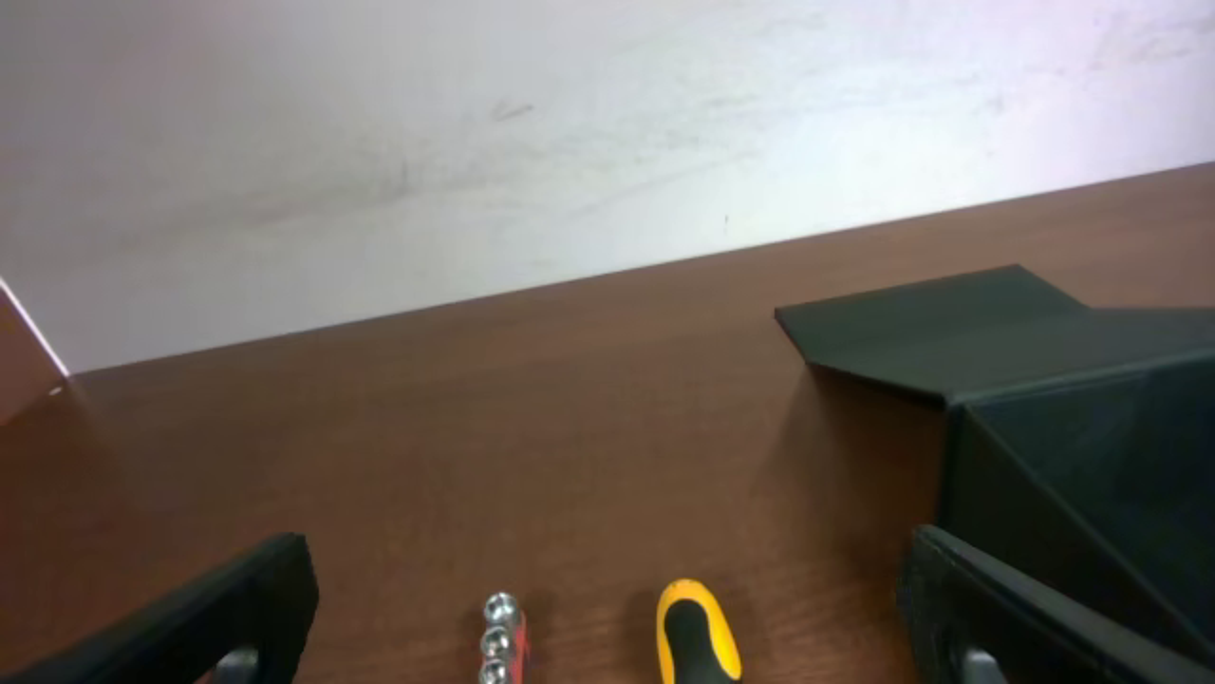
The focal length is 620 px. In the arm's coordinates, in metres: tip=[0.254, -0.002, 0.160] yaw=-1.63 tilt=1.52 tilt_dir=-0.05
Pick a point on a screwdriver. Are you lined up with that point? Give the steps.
Screwdriver: pixel (697, 652)
Spot straight below the gripper: below the image
Offset right in the image ≈ 0.010 m
Offset up in the image ≈ 0.078 m
Image right, in the arm's axes = (cos(yaw), sin(yaw)) = (cos(-1.63), sin(-1.63)) = (-0.059, -0.998)
Image up, in the arm's axes = (-sin(yaw), cos(yaw)) = (0.998, -0.059)
Move = offset right * image right + offset up * image up = 0.010 * (-0.059, -0.998) + 0.078 * (0.998, -0.059) = (0.077, -0.015) m
New position = tip + move = (0.254, -0.002) + (0.077, -0.015) = (0.331, -0.017) m
Length of the move = sqrt(0.077^2 + (-0.015)^2) = 0.078 m
Lined up (within 0.02 m)? 0.078 >= 0.02, so no
